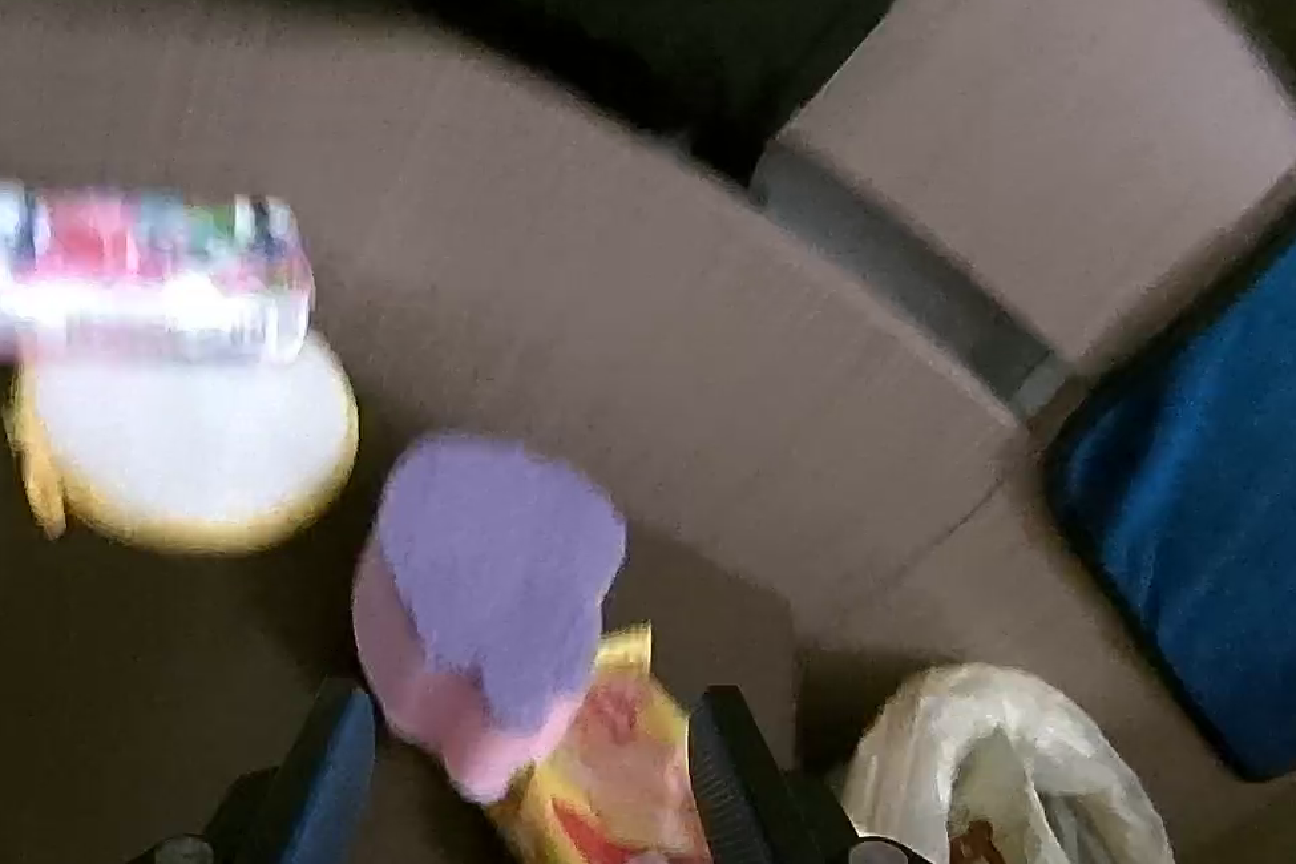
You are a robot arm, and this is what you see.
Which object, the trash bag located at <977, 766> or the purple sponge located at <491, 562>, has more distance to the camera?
Looks like the trash bag.

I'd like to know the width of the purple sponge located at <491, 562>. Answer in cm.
Approximately 5.9 centimeters.

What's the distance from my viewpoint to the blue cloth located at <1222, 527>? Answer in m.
Approximately 0.243 meters.

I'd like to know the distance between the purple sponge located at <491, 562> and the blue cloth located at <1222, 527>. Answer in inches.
I get 11.6 inches.

